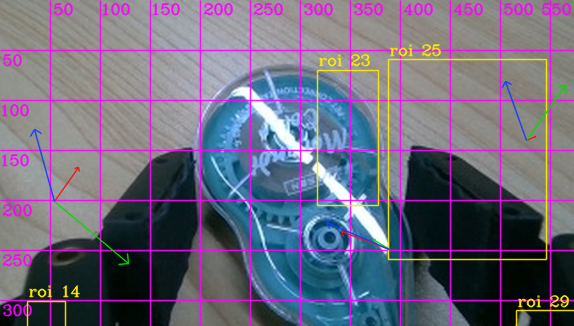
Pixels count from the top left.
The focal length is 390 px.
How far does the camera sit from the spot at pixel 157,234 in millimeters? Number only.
67
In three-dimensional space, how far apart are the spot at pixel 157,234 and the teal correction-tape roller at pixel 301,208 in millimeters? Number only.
40
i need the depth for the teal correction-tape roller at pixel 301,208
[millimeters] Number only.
96
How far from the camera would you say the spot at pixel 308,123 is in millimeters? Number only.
102
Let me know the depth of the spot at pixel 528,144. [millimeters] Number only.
121
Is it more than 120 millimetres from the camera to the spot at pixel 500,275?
nope
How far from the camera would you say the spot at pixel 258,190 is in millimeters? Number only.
98
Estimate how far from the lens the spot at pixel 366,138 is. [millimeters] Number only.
102
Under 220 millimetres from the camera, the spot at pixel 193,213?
yep
